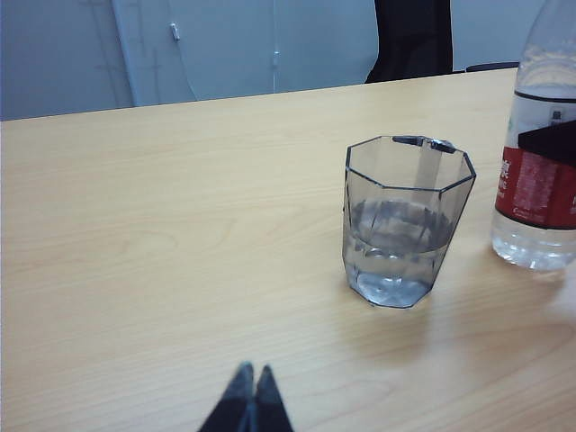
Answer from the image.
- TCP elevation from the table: 131 mm
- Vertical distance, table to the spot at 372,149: 97 mm
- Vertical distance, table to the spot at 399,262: 43 mm
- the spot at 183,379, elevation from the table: 0 mm
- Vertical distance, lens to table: 215 mm
